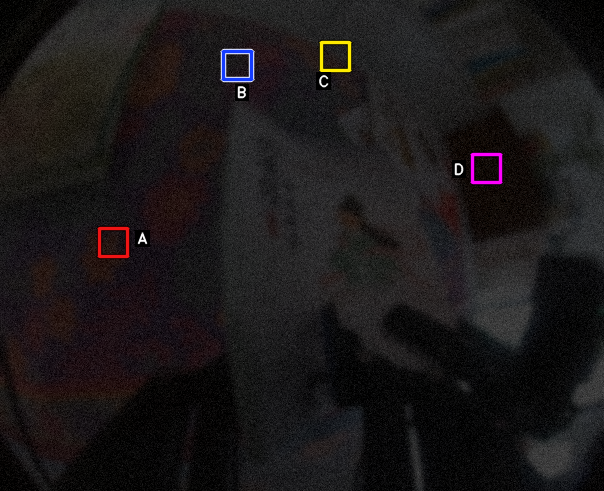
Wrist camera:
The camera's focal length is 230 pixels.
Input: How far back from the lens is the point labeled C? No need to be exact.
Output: Roughly 29 centimetres from the viewpoint.
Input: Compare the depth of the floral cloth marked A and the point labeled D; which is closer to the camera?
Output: The floral cloth marked A sits closer.
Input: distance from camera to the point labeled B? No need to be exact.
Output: Estimated at 18 centimetres.
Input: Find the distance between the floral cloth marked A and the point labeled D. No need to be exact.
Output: That's roughly 74 centimetres.
